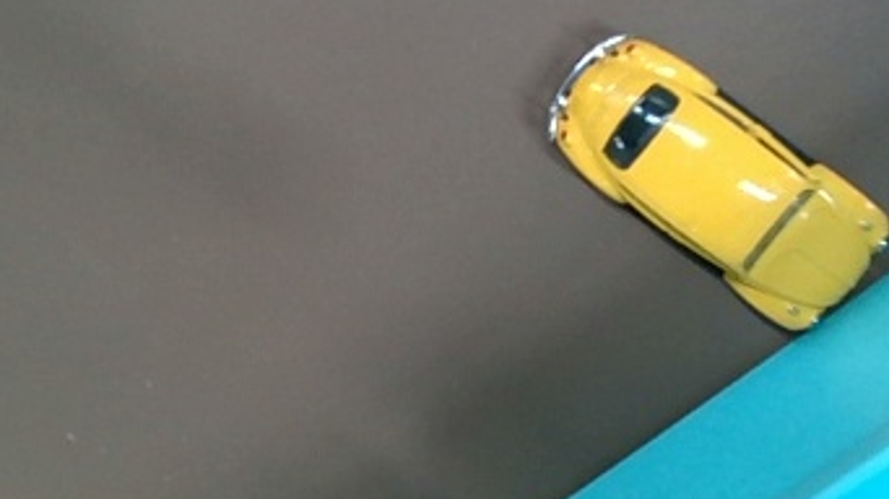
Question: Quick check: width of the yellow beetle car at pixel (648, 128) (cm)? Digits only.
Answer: 4.2

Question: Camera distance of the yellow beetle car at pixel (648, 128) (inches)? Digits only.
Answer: 11.6

